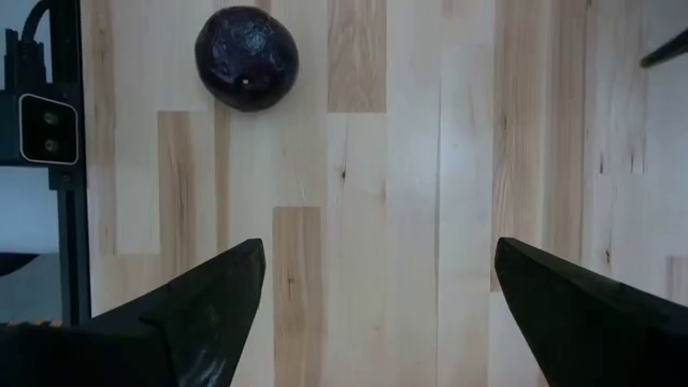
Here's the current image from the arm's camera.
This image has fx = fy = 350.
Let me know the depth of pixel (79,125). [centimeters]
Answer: 25.7 centimeters
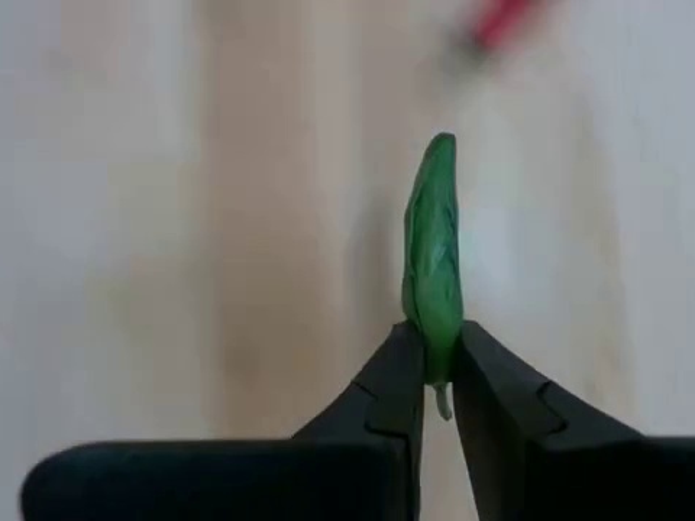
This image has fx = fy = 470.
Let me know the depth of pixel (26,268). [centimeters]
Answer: 14.1 centimeters
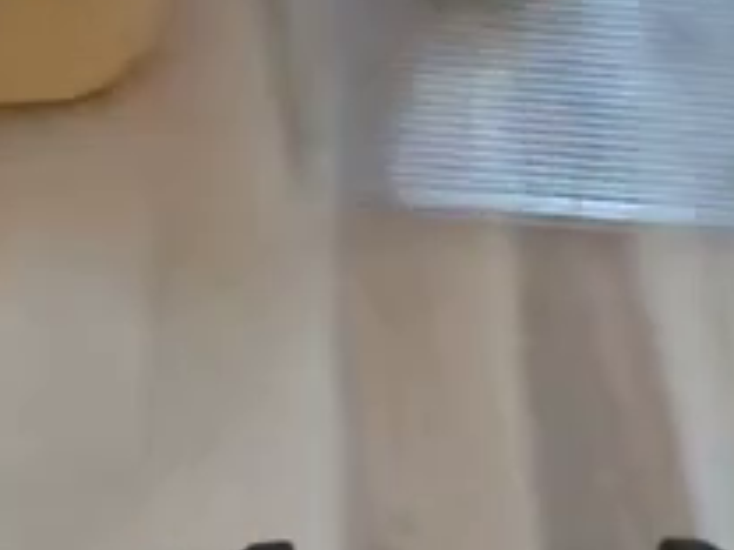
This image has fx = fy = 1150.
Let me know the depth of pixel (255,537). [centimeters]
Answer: 24.3 centimeters
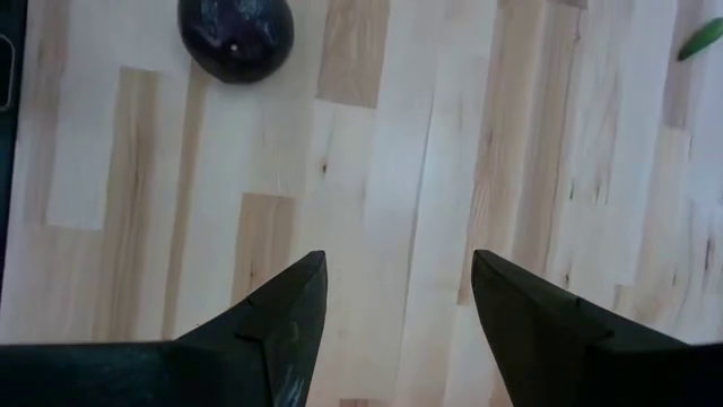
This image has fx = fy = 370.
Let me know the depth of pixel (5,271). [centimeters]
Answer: 23.5 centimeters
